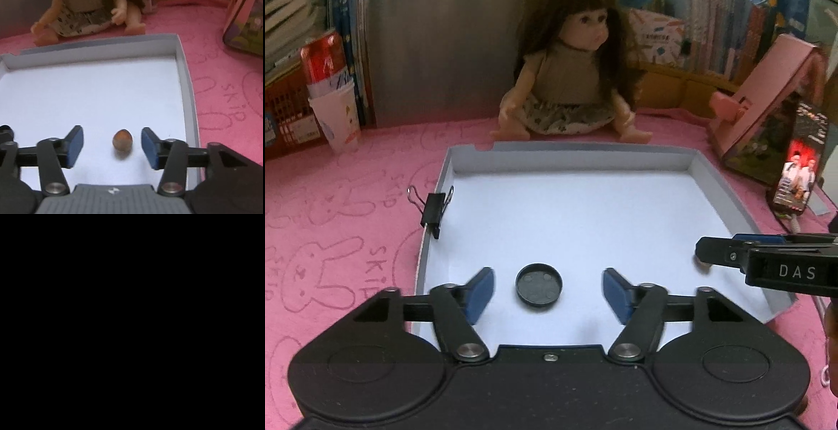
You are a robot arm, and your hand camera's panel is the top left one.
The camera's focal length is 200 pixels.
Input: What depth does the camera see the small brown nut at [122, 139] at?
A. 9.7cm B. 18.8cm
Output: B.
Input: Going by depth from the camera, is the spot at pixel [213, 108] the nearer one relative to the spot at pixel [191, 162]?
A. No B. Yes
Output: A.
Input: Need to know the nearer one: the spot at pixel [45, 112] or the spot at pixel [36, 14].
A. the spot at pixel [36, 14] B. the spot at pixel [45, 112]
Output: B.
